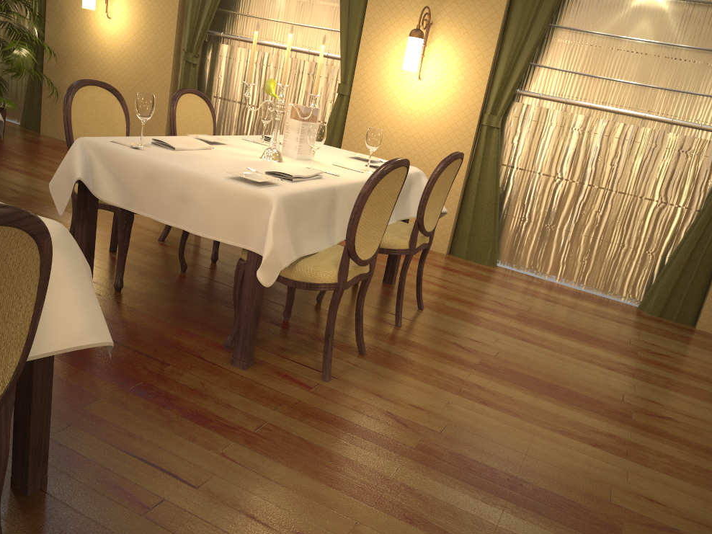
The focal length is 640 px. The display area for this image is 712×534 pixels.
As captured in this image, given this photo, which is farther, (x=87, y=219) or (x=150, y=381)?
(x=87, y=219)

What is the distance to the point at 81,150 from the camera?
271cm

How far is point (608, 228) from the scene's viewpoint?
187 inches

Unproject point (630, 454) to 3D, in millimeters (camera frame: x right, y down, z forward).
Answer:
(1105, 755, 2580)

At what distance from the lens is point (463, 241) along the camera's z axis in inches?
200

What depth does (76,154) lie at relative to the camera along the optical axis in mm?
2665

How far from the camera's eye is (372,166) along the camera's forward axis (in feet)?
11.8

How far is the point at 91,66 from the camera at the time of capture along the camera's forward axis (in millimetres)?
6288

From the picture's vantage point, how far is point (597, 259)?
4809 mm

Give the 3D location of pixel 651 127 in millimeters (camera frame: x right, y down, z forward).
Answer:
(2099, -994, 4546)

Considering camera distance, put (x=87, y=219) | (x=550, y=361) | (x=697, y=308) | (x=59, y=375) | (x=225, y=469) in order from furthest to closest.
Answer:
(x=697, y=308) → (x=550, y=361) → (x=87, y=219) → (x=59, y=375) → (x=225, y=469)

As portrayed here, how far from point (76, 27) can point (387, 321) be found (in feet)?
15.9

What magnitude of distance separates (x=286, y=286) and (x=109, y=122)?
1297mm

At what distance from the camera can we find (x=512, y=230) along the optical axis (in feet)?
16.5

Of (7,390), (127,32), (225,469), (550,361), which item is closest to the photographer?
(7,390)

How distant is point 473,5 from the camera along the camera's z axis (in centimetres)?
467

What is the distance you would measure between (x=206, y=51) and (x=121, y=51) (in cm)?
88

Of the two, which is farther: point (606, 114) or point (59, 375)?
point (606, 114)

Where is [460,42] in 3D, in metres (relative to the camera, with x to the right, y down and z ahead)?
(0.78, -1.68, 4.76)

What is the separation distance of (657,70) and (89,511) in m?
4.43

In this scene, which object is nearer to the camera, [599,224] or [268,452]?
[268,452]

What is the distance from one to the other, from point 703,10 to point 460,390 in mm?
3273

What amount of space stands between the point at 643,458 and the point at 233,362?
1704 mm
